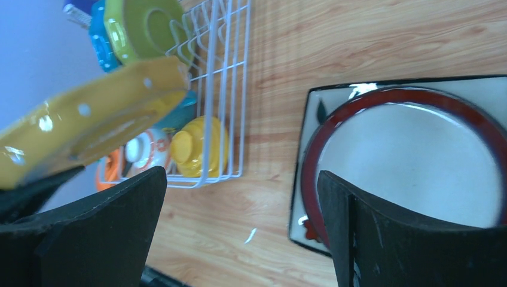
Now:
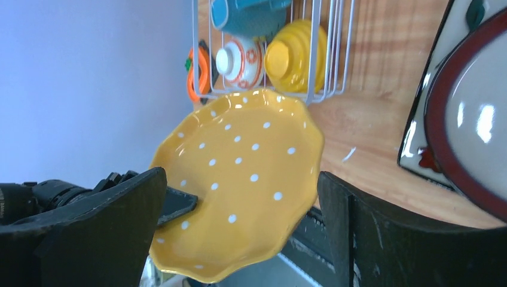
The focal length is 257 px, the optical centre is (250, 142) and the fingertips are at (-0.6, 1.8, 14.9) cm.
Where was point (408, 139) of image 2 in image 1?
[294, 213]
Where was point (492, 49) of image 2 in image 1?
[335, 137]
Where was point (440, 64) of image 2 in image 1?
[306, 149]
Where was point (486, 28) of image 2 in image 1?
[328, 122]
